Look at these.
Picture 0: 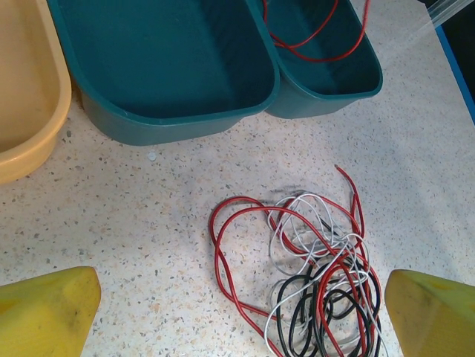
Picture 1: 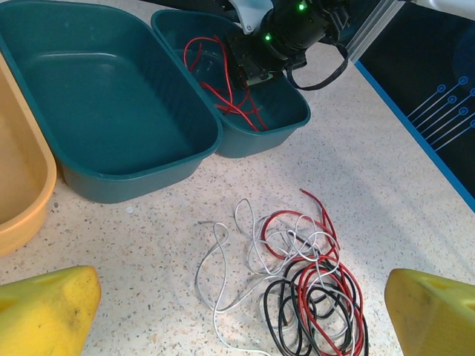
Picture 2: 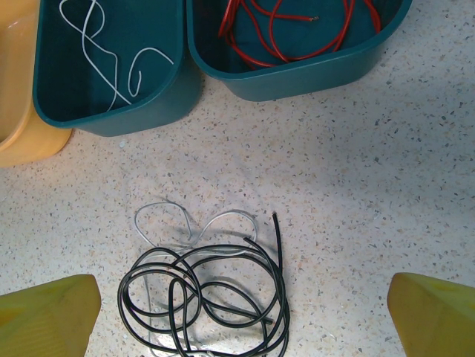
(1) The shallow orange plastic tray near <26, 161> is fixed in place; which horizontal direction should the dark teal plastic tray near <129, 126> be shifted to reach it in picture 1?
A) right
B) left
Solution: B)
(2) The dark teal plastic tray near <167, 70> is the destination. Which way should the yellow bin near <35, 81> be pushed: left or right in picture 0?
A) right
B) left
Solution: A)
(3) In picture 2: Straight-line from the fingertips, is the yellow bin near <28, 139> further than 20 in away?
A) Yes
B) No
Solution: B)
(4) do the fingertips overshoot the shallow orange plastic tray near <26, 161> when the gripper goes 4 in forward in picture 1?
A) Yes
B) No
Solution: B)
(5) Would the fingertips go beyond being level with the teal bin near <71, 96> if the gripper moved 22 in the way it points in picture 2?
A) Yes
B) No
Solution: A)
